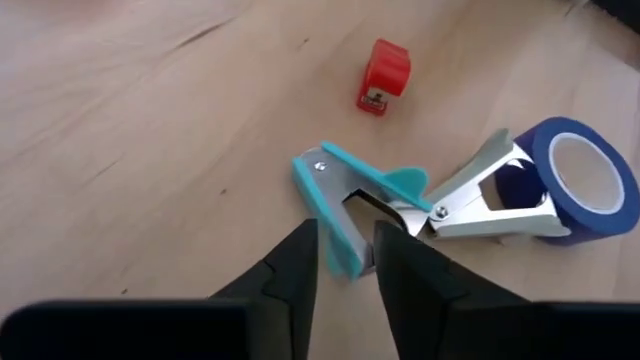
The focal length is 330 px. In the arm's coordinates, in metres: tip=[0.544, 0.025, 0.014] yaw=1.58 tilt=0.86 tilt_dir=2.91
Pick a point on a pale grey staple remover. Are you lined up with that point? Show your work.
Pale grey staple remover: pixel (479, 201)
Where the gripper would land, going straight down: (345, 237)
Gap right in the picture ≈ 0.061 m
Gap up in the picture ≈ 0.020 m
Picture right, in the arm's axes = (cos(yaw), sin(yaw)) = (cos(1.58), sin(1.58)) = (-0.009, 1.000)
Picture up, in the arm's axes = (-sin(yaw), cos(yaw)) = (-1.000, -0.009)
Move = gap right × picture right + gap up × picture up = 0.061 × (-0.009, 1.000) + 0.020 × (-1.000, -0.009) = (-0.021, 0.061) m
Target = tip + move = (0.544, 0.025) + (-0.021, 0.061) = (0.523, 0.086) m
Length of the move = √((-0.021)² + 0.061²) = 0.065 m
Lined up (within 0.02 m)? 0.065 ≥ 0.02, so no
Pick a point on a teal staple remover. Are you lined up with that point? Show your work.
Teal staple remover: pixel (340, 245)
Where the gripper would land, going straight down: (345, 237)
Gap right in the picture ≈ -0.001 m
Gap up in the picture ≈ -0.003 m
Picture right, in the arm's axes = (cos(yaw), sin(yaw)) = (cos(1.58), sin(1.58)) = (-0.009, 1.000)
Picture up, in the arm's axes = (-sin(yaw), cos(yaw)) = (-1.000, -0.009)
Move = gap right × picture right + gap up × picture up = -0.001 × (-0.009, 1.000) + (-0.003) × (-1.000, -0.009) = (0.003, -0.001) m
Target = tip + move = (0.544, 0.025) + (0.003, -0.001) = (0.547, 0.024) m
Length of the move = √(0.003² + (-0.001)²) = 0.003 m
Lined up (within 0.02 m)? 0.003 < 0.02, so yes
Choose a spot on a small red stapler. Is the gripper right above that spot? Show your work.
Small red stapler: pixel (382, 72)
Where the gripper would land, going straight down: (345, 237)
Gap right in the picture ≈ 0.019 m
Gap up in the picture ≈ 0.079 m
Picture right, in the arm's axes = (cos(yaw), sin(yaw)) = (cos(1.58), sin(1.58)) = (-0.009, 1.000)
Picture up, in the arm's axes = (-sin(yaw), cos(yaw)) = (-1.000, -0.009)
Move = gap right × picture right + gap up × picture up = 0.019 × (-0.009, 1.000) + 0.079 × (-1.000, -0.009) = (-0.079, 0.018) m
Target = tip + move = (0.544, 0.025) + (-0.079, 0.018) = (0.465, 0.043) m
Length of the move = √((-0.079)² + 0.018²) = 0.081 m
Lined up (within 0.02 m)? 0.081 ≥ 0.02, so no
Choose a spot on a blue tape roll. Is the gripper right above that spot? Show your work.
Blue tape roll: pixel (579, 188)
Where the gripper would land, going straight down: (345, 237)
Gap right in the picture ≈ 0.115 m
Gap up in the picture ≈ 0.032 m
Picture right, in the arm's axes = (cos(yaw), sin(yaw)) = (cos(1.58), sin(1.58)) = (-0.009, 1.000)
Picture up, in the arm's axes = (-sin(yaw), cos(yaw)) = (-1.000, -0.009)
Move = gap right × picture right + gap up × picture up = 0.115 × (-0.009, 1.000) + 0.032 × (-1.000, -0.009) = (-0.033, 0.115) m
Target = tip + move = (0.544, 0.025) + (-0.033, 0.115) = (0.511, 0.140) m
Length of the move = √((-0.033)² + 0.115²) = 0.120 m
Lined up (within 0.02 m)? 0.120 ≥ 0.02, so no
